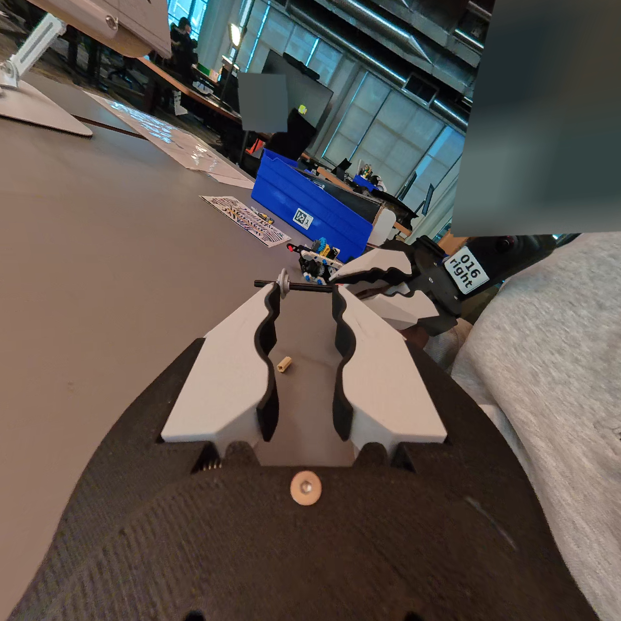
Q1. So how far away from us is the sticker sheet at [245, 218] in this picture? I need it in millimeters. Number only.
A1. 468

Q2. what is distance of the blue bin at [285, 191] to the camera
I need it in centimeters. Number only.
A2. 56.0

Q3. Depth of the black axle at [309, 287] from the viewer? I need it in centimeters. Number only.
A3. 15.8

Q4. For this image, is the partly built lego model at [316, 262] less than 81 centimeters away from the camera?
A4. yes

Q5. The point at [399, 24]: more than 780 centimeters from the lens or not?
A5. no

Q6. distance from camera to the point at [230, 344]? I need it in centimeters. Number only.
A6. 9.1

